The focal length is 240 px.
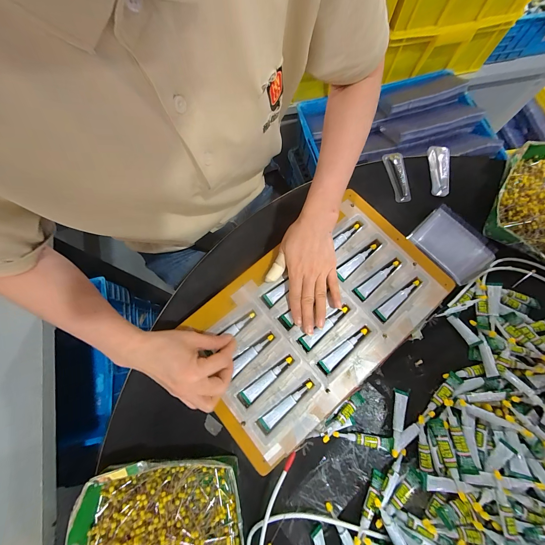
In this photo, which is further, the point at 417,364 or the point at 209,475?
the point at 417,364

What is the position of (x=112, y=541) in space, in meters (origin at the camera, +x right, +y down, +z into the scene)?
(-0.197, 0.331, 0.299)

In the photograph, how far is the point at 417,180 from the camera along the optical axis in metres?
0.47

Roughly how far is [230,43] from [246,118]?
0.06 metres

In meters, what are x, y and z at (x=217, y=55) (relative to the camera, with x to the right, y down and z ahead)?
(-0.040, -0.160, 0.179)

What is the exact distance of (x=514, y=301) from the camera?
40.1cm

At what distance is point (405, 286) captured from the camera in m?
0.38

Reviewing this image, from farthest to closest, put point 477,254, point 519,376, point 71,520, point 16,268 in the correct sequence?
point 477,254 → point 519,376 → point 71,520 → point 16,268

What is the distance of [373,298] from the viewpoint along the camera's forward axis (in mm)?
375

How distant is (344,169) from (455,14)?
0.74 meters

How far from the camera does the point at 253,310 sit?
368 millimetres

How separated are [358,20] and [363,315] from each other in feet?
1.12

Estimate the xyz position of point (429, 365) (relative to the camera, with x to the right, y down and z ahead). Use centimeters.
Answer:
(24.7, 14.6, 38.3)

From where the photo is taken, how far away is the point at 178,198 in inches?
10.59

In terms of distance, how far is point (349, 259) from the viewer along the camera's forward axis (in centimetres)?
39.2

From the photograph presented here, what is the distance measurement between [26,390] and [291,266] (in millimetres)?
445

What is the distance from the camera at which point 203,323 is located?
1.188 ft

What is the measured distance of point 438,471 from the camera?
0.33 metres

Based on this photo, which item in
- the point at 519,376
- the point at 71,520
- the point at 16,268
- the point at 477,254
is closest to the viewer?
the point at 16,268

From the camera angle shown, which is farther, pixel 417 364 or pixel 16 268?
pixel 417 364

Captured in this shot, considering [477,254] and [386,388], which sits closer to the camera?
[386,388]

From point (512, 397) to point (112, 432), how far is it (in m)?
0.59

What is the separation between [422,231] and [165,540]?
56.9 centimetres
